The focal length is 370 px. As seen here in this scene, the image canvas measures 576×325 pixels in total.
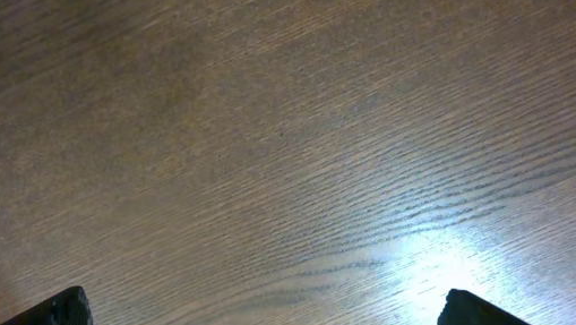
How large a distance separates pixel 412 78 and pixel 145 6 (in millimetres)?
140

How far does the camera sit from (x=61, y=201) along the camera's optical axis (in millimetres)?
186

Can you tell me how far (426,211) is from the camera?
8.37 inches

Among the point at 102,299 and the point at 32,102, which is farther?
the point at 102,299

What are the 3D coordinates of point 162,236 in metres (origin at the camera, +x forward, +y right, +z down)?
(0.196, -0.069, 0.040)

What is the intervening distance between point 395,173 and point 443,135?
0.03m

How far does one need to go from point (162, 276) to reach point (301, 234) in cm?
8.2

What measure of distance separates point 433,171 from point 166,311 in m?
0.17

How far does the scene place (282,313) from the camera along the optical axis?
21.2 centimetres

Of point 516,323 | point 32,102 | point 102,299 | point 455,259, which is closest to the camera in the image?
point 516,323

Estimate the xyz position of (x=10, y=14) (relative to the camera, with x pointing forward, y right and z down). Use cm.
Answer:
(16.9, -13.3, -7.1)

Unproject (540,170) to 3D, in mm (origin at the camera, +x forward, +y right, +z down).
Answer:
(217, 143, 5)

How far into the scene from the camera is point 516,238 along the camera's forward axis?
0.730 ft

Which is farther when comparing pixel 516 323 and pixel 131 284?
pixel 131 284

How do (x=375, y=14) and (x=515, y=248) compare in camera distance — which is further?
(x=515, y=248)

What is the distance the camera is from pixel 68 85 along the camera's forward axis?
17.7 cm

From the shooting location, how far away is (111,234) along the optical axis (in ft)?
0.63

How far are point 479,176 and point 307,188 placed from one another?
9.8 centimetres

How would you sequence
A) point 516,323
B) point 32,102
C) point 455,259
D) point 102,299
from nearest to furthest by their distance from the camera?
point 516,323, point 32,102, point 102,299, point 455,259

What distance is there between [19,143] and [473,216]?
9.85 inches

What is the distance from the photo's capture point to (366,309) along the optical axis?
21.9 centimetres

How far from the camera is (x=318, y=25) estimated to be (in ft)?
0.62

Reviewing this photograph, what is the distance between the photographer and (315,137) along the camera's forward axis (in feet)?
0.65
